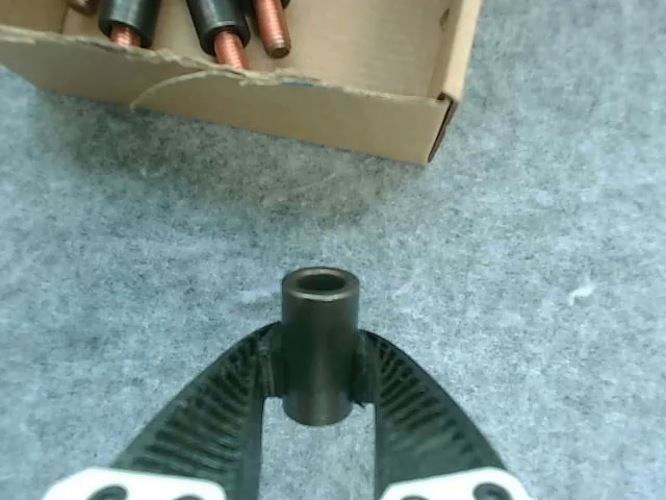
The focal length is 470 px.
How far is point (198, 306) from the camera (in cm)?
16.7
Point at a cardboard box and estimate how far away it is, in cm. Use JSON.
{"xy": [370, 78], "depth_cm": 17.4}
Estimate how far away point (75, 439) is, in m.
0.16
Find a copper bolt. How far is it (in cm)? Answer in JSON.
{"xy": [274, 30], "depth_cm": 17.1}
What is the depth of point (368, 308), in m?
0.16
